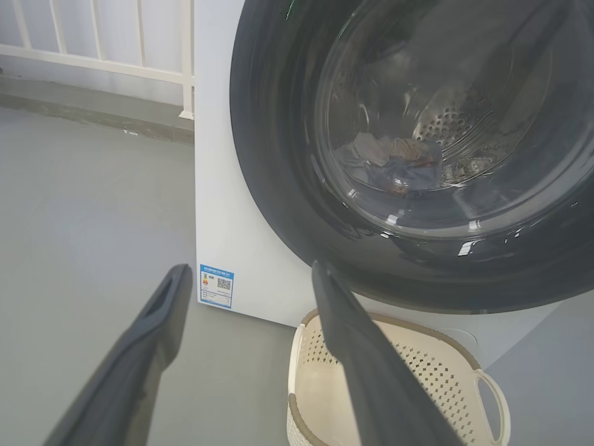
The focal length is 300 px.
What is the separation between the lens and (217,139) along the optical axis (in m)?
0.397

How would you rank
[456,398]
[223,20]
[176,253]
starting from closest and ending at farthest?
[223,20] < [456,398] < [176,253]

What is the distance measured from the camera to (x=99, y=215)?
780 mm

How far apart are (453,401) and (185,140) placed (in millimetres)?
1122

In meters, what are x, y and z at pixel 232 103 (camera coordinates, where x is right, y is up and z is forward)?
(-0.073, 0.136, 0.335)

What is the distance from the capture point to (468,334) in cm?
54.7

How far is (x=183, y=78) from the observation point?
1056 millimetres

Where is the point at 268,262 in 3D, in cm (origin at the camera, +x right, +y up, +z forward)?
(-4.8, -6.8, 51.7)

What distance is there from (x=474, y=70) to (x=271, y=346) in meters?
0.533

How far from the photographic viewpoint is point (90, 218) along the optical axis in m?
0.766

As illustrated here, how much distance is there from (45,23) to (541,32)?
1429mm

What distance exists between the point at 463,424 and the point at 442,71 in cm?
49.8

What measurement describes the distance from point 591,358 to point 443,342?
0.470m

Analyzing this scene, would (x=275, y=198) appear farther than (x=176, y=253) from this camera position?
No

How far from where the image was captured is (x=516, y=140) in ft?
1.274

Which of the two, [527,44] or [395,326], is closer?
[527,44]

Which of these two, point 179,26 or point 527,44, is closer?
point 527,44

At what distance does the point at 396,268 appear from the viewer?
1.428 feet

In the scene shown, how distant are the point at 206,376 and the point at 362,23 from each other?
56.4cm

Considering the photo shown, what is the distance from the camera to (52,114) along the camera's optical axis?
1137mm

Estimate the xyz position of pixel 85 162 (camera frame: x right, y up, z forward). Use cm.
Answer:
(-74.3, 21.2, 97.2)

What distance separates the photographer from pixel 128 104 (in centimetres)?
115.6

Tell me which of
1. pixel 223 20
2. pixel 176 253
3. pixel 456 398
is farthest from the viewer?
pixel 176 253
